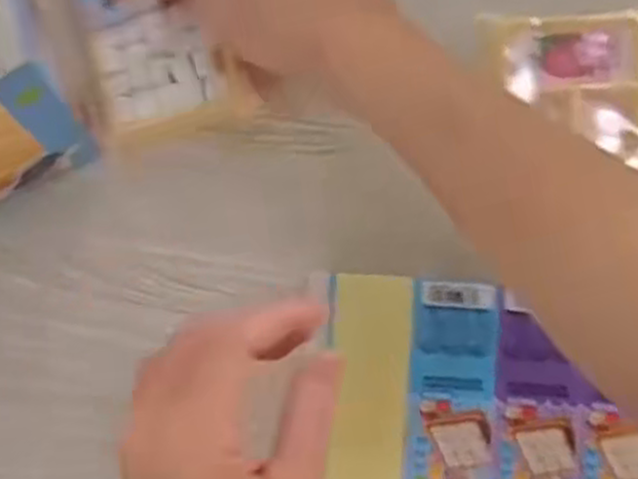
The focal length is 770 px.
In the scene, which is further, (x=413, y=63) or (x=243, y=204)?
(x=243, y=204)

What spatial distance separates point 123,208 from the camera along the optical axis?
1.270ft

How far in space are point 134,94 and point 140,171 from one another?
38 millimetres

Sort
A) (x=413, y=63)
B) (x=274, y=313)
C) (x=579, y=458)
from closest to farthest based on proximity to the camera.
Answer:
(x=274, y=313) → (x=413, y=63) → (x=579, y=458)

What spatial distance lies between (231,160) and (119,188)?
0.195 ft

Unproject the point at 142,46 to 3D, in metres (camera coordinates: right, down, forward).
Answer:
(-0.090, -0.098, 0.392)

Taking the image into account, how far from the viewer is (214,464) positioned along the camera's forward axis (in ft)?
0.813

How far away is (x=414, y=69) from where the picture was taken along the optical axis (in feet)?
1.004

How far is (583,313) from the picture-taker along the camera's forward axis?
29.1 centimetres

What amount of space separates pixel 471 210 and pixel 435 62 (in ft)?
0.189

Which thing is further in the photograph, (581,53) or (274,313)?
(581,53)

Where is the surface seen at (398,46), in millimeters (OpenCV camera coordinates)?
(29, -73, 307)

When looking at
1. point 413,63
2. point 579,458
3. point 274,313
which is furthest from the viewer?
point 579,458

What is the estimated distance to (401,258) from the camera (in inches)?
15.98

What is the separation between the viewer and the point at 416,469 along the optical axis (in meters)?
0.366

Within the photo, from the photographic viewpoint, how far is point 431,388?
14.75 inches

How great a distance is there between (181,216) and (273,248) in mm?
51

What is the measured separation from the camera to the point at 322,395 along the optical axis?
287 millimetres

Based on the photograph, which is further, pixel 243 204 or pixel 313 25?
pixel 243 204

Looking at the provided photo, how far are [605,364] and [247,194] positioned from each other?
0.635 ft

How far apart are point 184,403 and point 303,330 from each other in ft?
0.166

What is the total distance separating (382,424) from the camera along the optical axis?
38.8 cm

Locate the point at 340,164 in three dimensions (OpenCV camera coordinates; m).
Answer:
(0.010, -0.038, 0.405)
